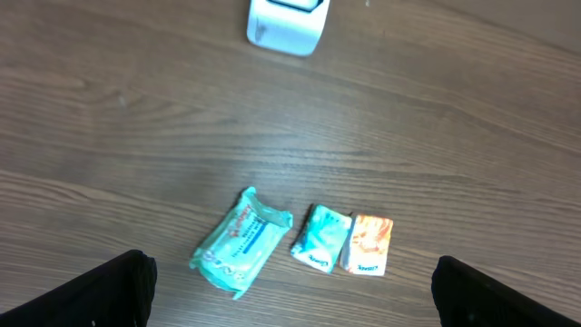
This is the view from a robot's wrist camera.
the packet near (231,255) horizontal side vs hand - left
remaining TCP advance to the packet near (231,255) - 19.3 centimeters
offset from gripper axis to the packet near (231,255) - left: 7.1 centimeters, down: 17.7 centimeters
